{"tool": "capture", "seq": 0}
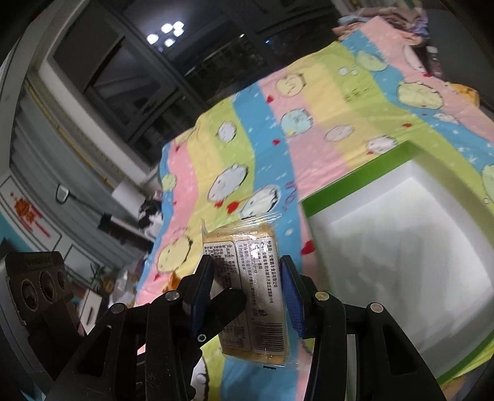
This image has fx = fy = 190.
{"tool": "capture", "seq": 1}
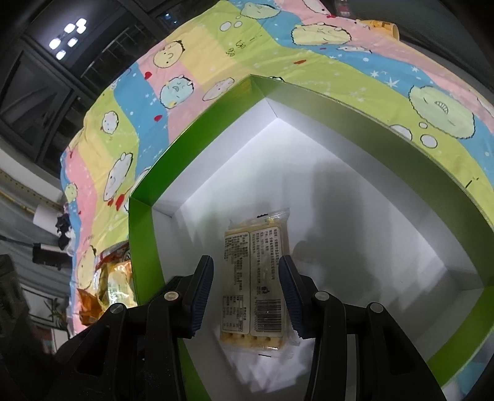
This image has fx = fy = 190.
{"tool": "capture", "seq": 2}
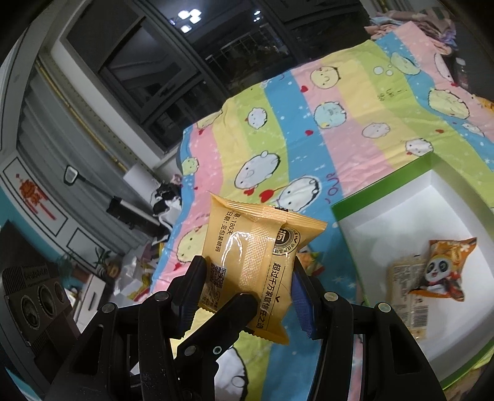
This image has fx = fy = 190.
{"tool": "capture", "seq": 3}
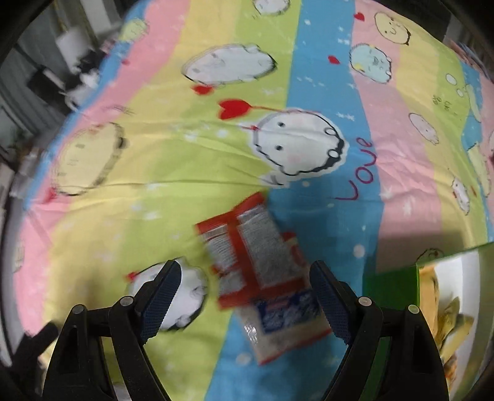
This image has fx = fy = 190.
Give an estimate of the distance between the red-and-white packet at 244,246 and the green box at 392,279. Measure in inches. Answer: 5.8 inches
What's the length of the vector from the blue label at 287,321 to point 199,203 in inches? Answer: 4.9 inches
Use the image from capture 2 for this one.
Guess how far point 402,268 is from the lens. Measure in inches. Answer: 6.6 inches
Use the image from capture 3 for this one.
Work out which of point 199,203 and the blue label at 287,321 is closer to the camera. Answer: the blue label at 287,321
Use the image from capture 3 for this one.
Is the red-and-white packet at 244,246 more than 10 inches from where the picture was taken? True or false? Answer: false
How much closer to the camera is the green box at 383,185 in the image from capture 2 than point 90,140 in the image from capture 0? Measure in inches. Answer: 34.3 inches
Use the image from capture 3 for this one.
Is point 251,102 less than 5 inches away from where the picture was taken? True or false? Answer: false
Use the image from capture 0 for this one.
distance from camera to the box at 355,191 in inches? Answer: 9.9 inches
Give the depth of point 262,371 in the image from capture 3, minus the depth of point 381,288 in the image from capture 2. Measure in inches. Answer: -2.8 inches
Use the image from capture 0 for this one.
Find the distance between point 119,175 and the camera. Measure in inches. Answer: 50.0 inches
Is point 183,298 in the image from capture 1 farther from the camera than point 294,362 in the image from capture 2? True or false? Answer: false
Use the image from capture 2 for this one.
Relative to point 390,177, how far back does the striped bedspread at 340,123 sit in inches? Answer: 10.9 inches
